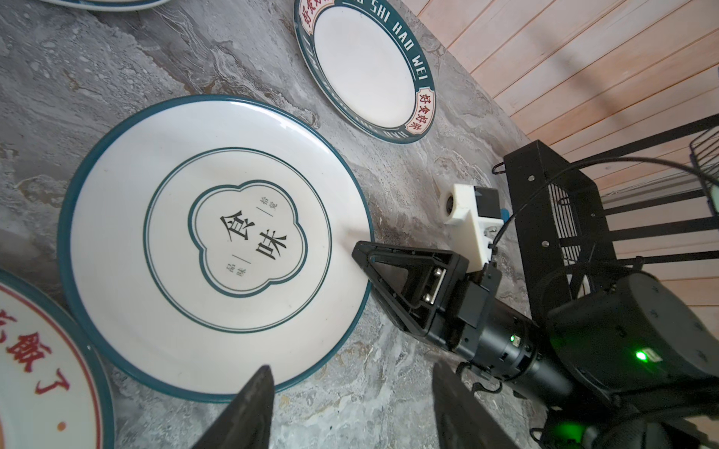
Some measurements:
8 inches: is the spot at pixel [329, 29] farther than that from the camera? Yes.
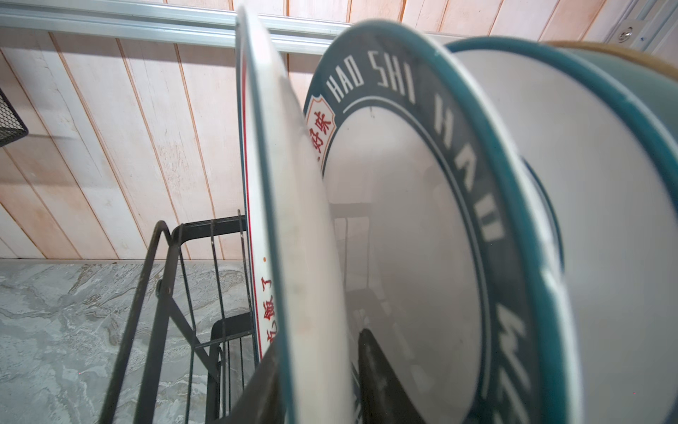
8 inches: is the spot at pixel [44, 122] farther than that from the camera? Yes.
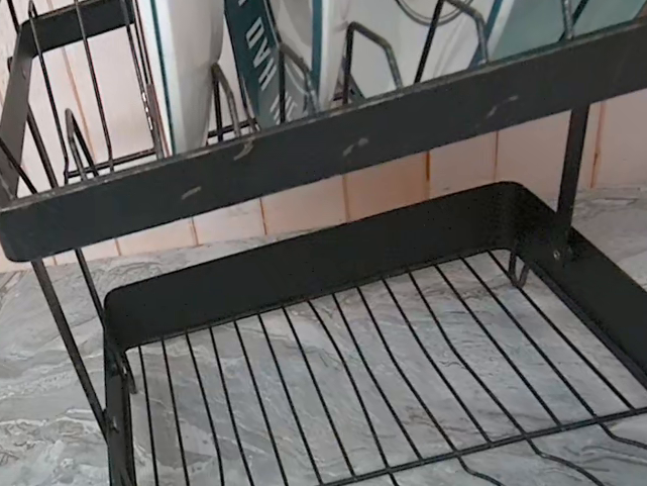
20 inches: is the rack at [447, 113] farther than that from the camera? No.
